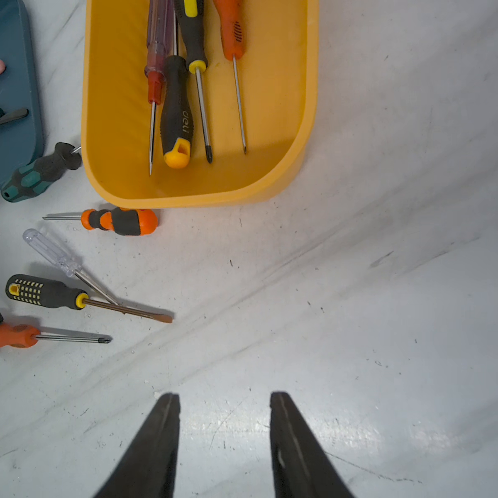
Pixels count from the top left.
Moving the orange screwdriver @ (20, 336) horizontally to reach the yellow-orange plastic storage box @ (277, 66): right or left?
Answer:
Right.
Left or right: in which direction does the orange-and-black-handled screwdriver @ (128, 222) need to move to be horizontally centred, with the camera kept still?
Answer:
Right.
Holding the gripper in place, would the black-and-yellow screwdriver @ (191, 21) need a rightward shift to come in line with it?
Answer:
Yes.
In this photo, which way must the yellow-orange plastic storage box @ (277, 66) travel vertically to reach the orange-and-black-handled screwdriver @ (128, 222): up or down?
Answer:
Down.
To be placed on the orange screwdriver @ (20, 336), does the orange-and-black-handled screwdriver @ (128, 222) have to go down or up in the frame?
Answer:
Down.
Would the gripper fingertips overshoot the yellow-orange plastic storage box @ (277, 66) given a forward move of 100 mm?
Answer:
No.
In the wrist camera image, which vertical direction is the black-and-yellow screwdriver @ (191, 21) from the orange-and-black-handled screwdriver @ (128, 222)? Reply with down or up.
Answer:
Up.
